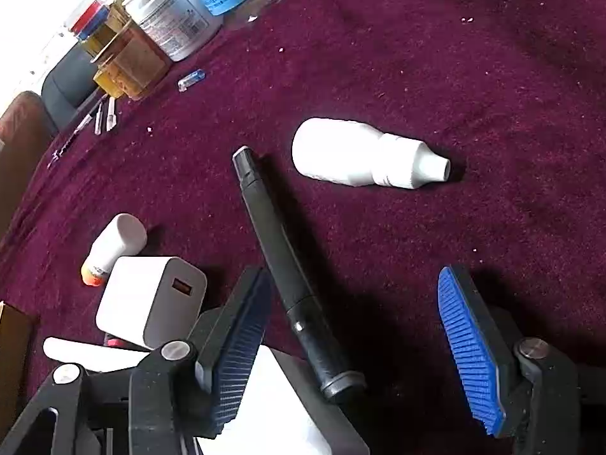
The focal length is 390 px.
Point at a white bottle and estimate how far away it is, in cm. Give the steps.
Position in the image: (367, 153)
Opposite edges: (366, 185), (377, 129)
Size in pixels = √((377 - 366)² + (185 - 129)²) = 57 px
Real size ≈ 2.3 cm
Distance from the camera = focal length · real size / size in pixels = 390 · 2.3 / 57 = 15.7 cm
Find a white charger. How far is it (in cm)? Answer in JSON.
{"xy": [151, 299], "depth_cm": 15.3}
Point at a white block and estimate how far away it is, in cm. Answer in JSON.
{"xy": [278, 443], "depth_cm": 9.3}
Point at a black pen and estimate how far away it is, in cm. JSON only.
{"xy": [291, 264], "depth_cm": 14.6}
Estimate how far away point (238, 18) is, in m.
0.373
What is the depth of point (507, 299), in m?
0.111
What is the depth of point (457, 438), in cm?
9.1
